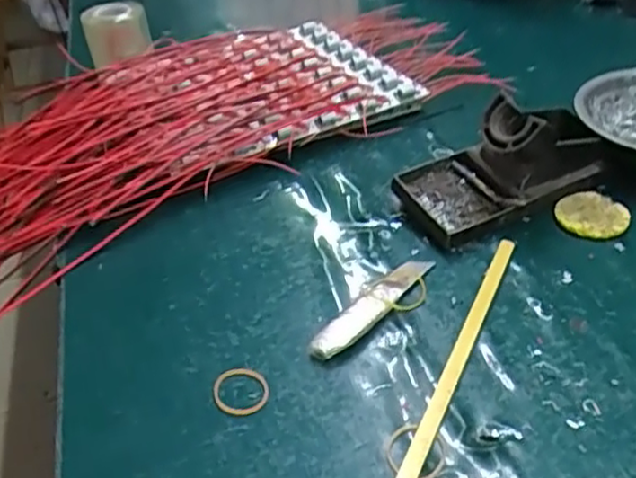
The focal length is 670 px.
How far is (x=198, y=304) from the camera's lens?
0.431 m

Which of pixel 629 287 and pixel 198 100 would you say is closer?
pixel 629 287

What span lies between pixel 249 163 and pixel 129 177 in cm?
9.5

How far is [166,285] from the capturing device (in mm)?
446

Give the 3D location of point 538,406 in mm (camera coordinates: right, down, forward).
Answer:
(115, 87, 351)

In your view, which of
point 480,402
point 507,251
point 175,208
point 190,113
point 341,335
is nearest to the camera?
point 480,402

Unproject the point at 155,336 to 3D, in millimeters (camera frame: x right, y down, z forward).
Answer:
(-99, 59, 409)

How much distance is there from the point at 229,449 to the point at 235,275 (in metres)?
0.136

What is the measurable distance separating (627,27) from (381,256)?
1.607ft

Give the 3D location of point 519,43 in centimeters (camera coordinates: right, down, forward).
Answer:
(23.9, -23.2, 79.8)

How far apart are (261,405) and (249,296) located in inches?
3.35

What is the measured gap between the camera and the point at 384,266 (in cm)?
44.7

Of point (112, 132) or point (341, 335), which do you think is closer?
point (341, 335)

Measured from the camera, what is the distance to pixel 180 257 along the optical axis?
1.536ft

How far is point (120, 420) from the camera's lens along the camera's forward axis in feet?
1.196

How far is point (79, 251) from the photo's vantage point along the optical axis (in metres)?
0.480

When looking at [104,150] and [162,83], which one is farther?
[162,83]

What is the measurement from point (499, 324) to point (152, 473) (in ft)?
0.689

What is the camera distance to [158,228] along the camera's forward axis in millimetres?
496

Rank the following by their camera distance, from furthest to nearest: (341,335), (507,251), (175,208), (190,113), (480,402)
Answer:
(190,113) → (175,208) → (507,251) → (341,335) → (480,402)

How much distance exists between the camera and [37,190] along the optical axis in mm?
529

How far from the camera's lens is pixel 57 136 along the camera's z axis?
56.5 cm

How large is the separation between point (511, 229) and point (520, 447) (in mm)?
172
